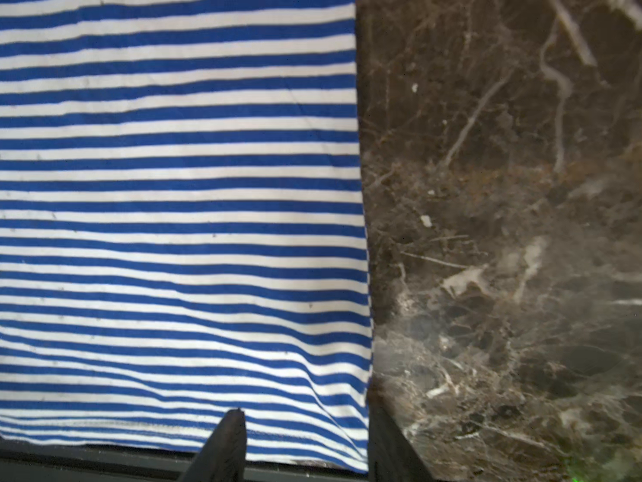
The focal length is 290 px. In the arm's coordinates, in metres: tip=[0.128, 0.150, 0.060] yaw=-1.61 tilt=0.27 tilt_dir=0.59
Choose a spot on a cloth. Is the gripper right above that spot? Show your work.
Cloth: pixel (129, 251)
Spot straight below the gripper: (324, 340)
Offset right in the image: about -0.101 m
Offset up in the image: about 0.039 m
Image right, in the arm's axes = (cos(yaw), sin(yaw)) = (cos(-1.61), sin(-1.61)) = (-0.039, -0.999)
Image up, in the arm's axes = (-sin(yaw), cos(yaw)) = (0.999, -0.039)
Move = offset right * image right + offset up * image up = -0.101 * (-0.039, -0.999) + 0.039 * (0.999, -0.039) = (0.043, 0.099) m
New position = tip + move = (0.128, 0.150) + (0.043, 0.099) = (0.171, 0.249) m
Distance to move = sqrt(0.043^2 + 0.099^2) = 0.108 m
Lined up (within 0.02 m)? 0.108 >= 0.02, so no
